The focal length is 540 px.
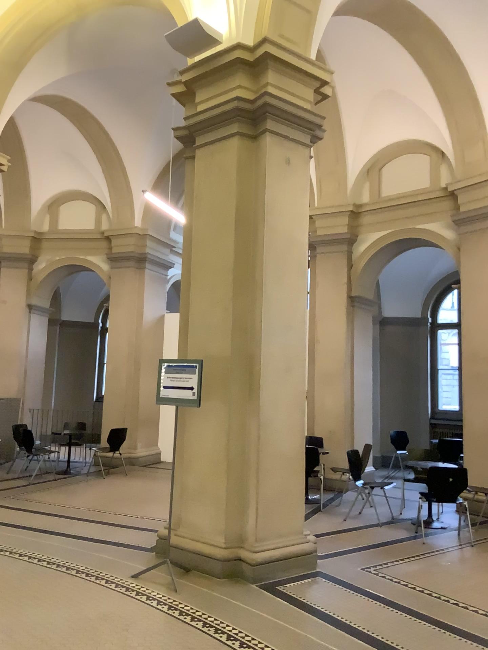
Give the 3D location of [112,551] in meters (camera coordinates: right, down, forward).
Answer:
(-1.20, 2.06, 4.90)

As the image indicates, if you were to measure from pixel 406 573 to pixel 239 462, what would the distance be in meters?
1.71

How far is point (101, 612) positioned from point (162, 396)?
1678 millimetres

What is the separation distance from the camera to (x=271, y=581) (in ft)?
14.2

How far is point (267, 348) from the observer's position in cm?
489

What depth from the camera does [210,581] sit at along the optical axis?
4.32m

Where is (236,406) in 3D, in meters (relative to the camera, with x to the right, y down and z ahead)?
(-0.08, 0.74, 4.82)

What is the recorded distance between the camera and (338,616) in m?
3.77

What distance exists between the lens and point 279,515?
4.82 metres

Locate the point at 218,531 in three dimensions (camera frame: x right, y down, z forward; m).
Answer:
(-0.23, 1.80, 4.70)

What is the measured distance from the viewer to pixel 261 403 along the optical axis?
482cm

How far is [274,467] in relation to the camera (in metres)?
4.85

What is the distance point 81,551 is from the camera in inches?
192

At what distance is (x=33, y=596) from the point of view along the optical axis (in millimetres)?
3934
